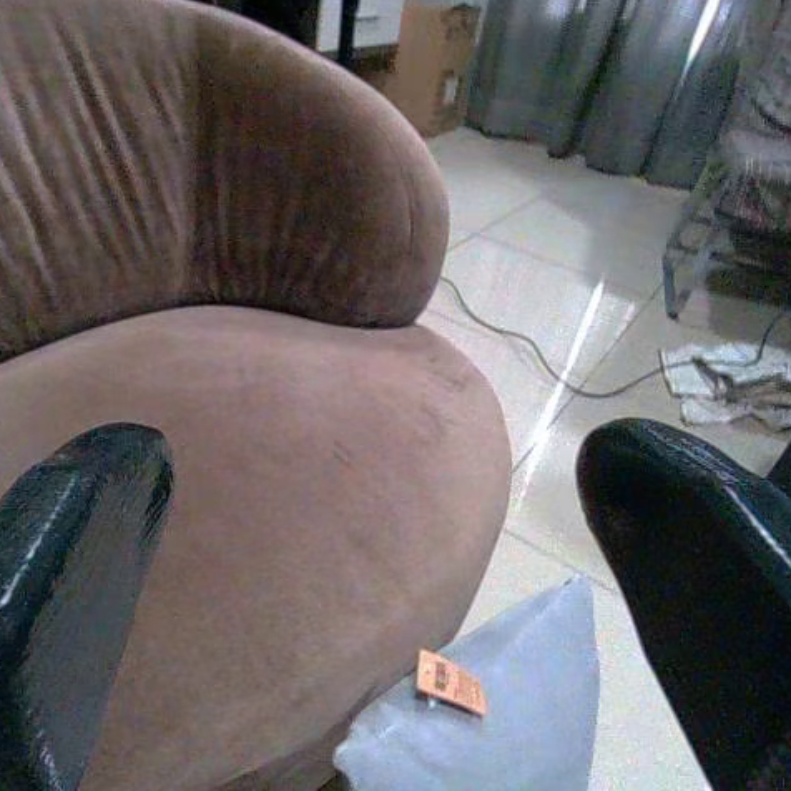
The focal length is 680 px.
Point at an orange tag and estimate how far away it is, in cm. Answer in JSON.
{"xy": [444, 682], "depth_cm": 48.1}
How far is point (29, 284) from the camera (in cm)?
72.6
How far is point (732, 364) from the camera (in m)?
1.45
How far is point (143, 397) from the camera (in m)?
0.67
